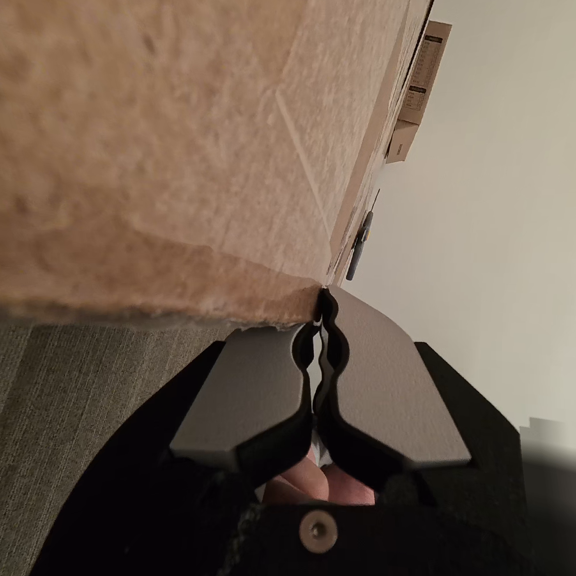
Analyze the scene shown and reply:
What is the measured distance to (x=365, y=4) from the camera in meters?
0.089

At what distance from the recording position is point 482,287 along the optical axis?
121.4cm

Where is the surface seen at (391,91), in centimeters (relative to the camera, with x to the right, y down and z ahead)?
(6.3, -11.5, 19.3)

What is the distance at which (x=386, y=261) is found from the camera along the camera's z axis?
1293mm

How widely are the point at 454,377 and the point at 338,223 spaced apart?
0.097 metres

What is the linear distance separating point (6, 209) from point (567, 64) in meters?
2.001

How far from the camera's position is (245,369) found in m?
0.083

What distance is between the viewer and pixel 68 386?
22.57 inches

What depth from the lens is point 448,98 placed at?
1363 mm

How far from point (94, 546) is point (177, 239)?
50mm

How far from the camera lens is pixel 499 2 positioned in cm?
140.3

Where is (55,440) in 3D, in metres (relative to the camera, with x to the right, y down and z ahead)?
(-0.399, 0.269, 0.569)

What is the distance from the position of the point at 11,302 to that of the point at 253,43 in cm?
4.7

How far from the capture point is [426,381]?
0.076 metres

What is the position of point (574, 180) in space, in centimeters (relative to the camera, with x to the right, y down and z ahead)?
(119.0, -44.3, 122.6)

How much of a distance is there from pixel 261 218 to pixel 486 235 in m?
1.454

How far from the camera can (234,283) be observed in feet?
0.211
